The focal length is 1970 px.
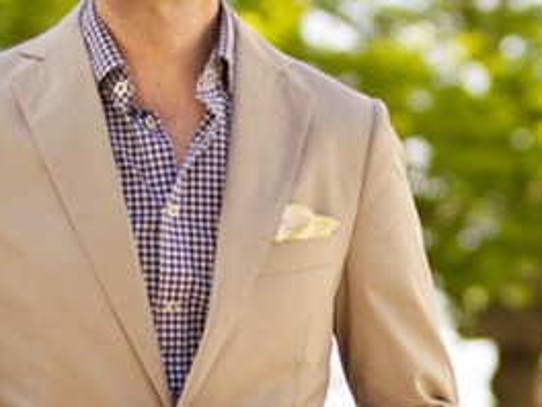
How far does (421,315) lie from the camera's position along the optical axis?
2700 millimetres

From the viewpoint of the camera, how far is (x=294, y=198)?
2593 millimetres

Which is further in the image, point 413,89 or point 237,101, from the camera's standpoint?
point 413,89

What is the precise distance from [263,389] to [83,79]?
1.54 feet

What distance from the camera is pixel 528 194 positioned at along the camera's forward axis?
21792mm

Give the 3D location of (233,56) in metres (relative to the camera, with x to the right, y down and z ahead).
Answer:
(-0.05, -0.20, 2.71)

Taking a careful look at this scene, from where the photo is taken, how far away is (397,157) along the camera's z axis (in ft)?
9.04

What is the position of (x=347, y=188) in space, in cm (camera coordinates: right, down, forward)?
(10, -2, 267)

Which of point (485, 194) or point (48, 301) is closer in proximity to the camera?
point (48, 301)

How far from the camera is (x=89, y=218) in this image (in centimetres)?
247

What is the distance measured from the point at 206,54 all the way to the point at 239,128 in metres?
0.16

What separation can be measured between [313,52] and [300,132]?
17.5m

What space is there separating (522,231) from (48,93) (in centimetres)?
1873

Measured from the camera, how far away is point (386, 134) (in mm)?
2758

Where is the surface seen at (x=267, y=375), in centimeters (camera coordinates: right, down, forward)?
(0, 22, 252)

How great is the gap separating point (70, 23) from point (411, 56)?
18.0 m

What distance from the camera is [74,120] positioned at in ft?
8.34

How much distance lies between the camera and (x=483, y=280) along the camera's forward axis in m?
21.0

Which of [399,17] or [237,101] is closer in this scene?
[237,101]

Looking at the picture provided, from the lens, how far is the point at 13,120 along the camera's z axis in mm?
2538

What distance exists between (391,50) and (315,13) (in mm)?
1083
